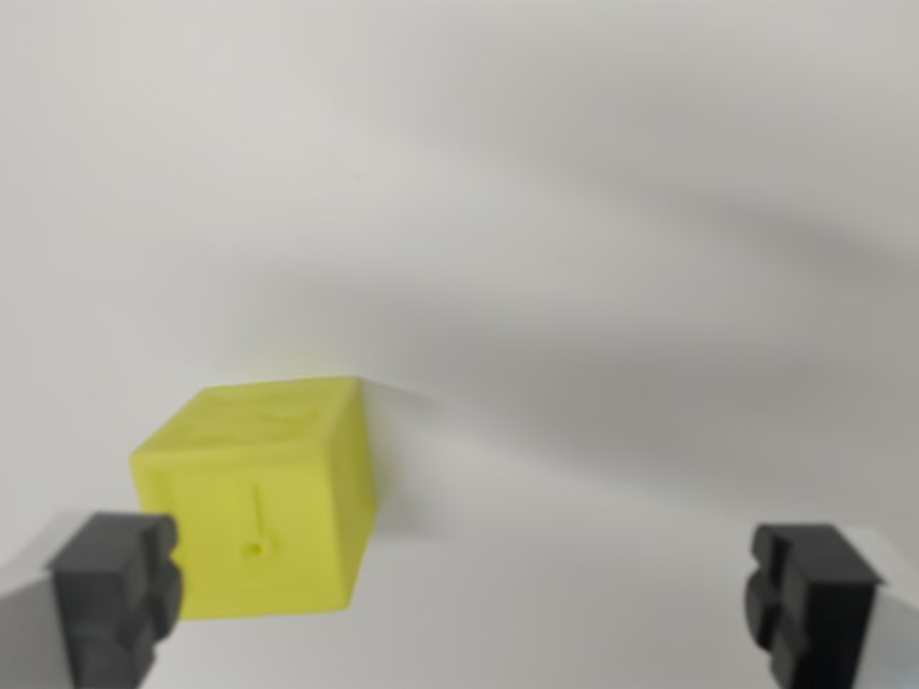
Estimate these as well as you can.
Tell me how wide the small yellow cube at (260, 467) is.

0.072 metres.

Estimate how far from the lens the small yellow cube at (260, 467) is.

0.204 metres.

